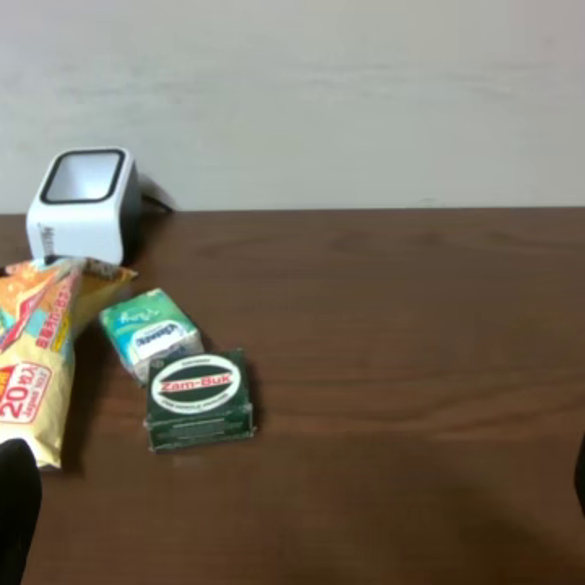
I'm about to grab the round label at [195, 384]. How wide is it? It's about 55mm across.
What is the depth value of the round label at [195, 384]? Looks like 326mm.
